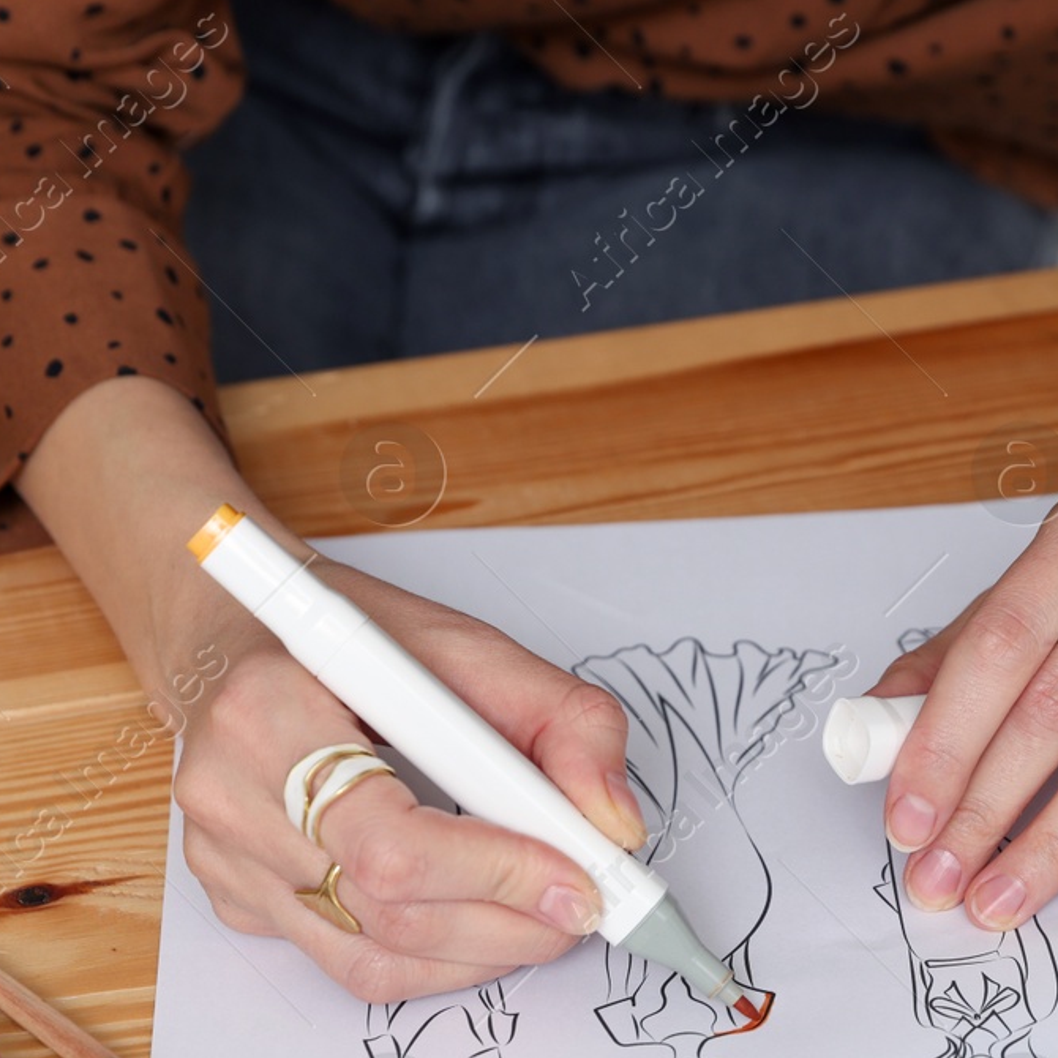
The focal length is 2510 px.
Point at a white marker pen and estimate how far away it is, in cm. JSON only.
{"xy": [455, 747], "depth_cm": 46.0}
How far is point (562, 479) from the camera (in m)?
0.608
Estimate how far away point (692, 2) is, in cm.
72.3
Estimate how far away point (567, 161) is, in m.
0.773
